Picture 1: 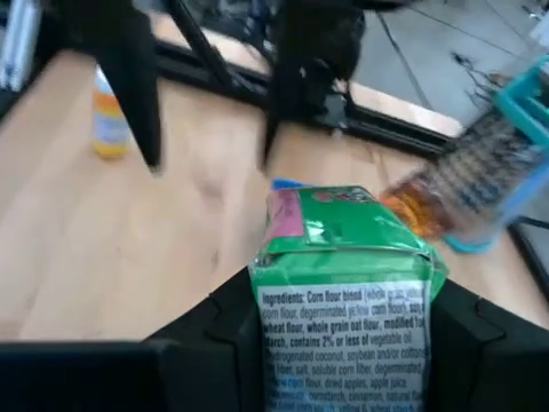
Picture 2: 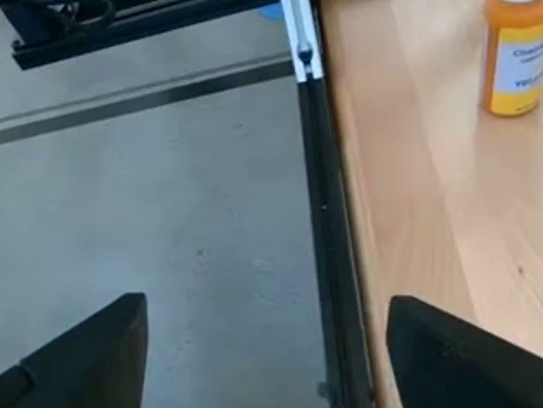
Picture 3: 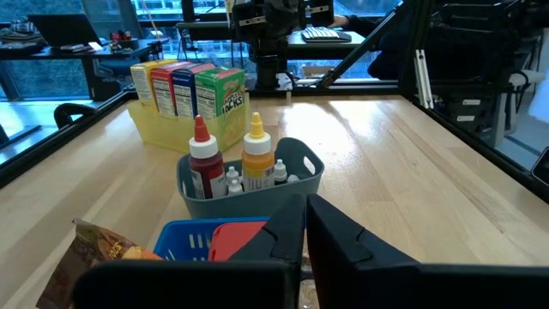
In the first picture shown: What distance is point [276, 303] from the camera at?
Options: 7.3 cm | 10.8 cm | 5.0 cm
7.3 cm
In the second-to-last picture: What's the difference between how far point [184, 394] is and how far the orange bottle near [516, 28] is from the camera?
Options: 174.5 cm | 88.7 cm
88.7 cm
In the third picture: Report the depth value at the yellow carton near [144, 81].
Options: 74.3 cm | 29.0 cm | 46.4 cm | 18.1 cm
46.4 cm
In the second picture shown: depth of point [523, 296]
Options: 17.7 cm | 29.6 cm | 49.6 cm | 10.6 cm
29.6 cm
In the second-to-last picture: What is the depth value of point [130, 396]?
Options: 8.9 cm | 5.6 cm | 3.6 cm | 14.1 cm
8.9 cm
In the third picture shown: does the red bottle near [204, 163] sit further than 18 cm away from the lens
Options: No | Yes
Yes
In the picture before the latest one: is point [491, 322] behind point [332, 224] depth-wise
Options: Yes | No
No
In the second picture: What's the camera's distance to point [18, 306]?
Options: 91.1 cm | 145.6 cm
145.6 cm
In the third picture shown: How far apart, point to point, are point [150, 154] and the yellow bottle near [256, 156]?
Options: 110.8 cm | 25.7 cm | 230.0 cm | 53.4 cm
25.7 cm
